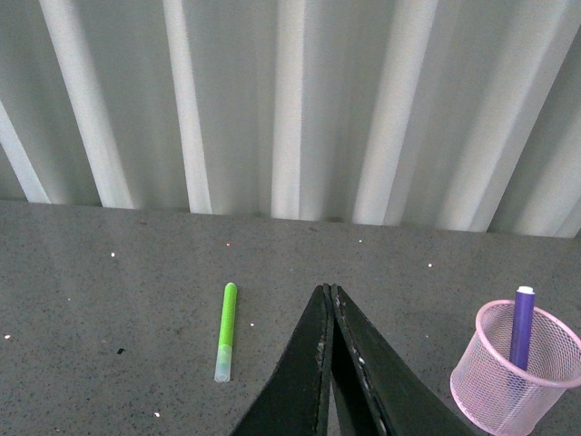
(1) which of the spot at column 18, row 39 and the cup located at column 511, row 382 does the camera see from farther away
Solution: spot at column 18, row 39
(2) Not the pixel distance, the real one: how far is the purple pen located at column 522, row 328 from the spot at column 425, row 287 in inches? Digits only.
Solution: 7.2
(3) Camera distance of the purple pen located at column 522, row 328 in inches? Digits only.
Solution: 12.9
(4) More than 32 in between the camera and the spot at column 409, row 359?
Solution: No
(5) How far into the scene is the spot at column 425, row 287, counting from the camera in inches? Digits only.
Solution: 20.0
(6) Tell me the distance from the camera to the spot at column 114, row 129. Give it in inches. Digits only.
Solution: 21.7
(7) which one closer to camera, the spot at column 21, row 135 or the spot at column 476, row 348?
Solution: spot at column 476, row 348
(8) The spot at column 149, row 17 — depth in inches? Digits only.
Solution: 19.3
